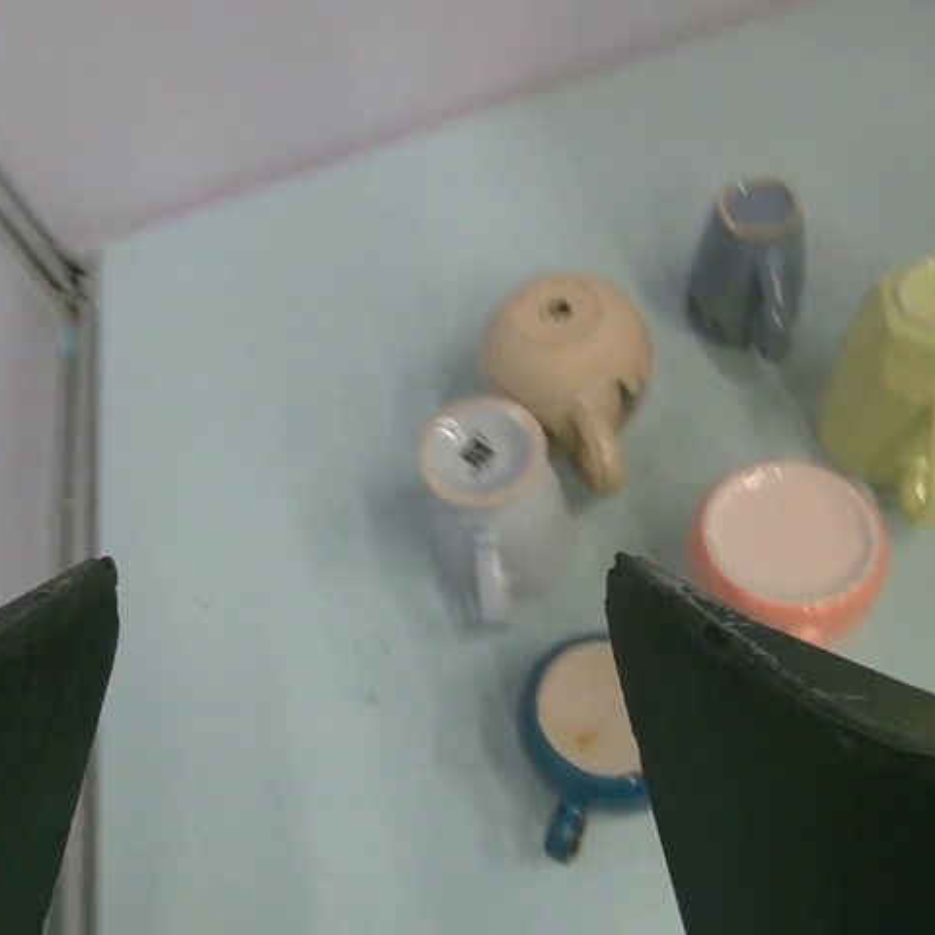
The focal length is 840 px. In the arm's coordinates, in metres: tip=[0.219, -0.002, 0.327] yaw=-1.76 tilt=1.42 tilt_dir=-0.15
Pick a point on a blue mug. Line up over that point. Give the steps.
Blue mug: at (573, 711)
Going straight down, the gripper lands at: (544, 829)
Error right in the image: about 0.024 m
Error up in the image: about 0.041 m
Image right, in the arm's axes = (cos(yaw), sin(yaw)) = (cos(-1.76), sin(-1.76)) = (-0.188, -0.982)
Image up, in the arm's axes = (-sin(yaw), cos(yaw)) = (0.982, -0.188)
Move = error right * image right + error up * image up = 0.024 * (-0.188, -0.982) + 0.041 * (0.982, -0.188) = (0.036, -0.031) m
Target = tip + move = (0.219, -0.002) + (0.036, -0.031) = (0.255, -0.033) m
Distance to move = sqrt(0.036^2 + (-0.031)^2) = 0.048 m
Lined up to begin with (within 0.02 m)? 0.048 >= 0.02, so no
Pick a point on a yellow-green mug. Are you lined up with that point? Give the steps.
Yellow-green mug: at (930, 365)
Going straight down, the gripper lands at: (544, 829)
Error right in the image: about 0.206 m
Error up in the image: about 0.178 m
Image right, in the arm's axes = (cos(yaw), sin(yaw)) = (cos(-1.76), sin(-1.76)) = (-0.188, -0.982)
Image up, in the arm's axes = (-sin(yaw), cos(yaw)) = (0.982, -0.188)
Move = error right * image right + error up * image up = 0.206 * (-0.188, -0.982) + 0.178 * (0.982, -0.188) = (0.136, -0.236) m
Target = tip + move = (0.219, -0.002) + (0.136, -0.236) = (0.355, -0.238) m
Distance to move = sqrt(0.136^2 + (-0.236)^2) = 0.272 m
Lined up (within 0.02 m)? 0.272 >= 0.02, so no
